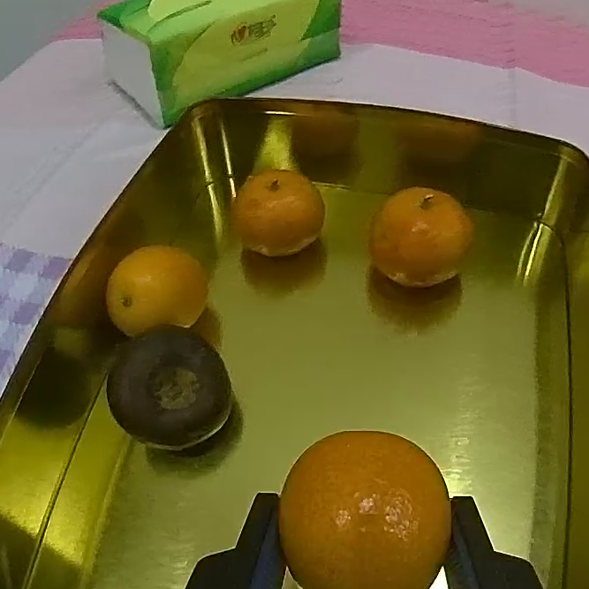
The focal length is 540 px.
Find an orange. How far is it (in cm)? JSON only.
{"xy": [366, 521], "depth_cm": 9.6}
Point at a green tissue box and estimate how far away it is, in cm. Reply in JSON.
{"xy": [234, 31], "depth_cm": 26.1}
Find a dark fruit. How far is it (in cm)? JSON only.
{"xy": [170, 389], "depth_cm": 16.4}
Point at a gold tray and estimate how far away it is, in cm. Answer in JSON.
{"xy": [77, 525], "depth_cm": 16.2}
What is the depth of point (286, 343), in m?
0.204
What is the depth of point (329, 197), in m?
0.245
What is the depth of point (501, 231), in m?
0.236
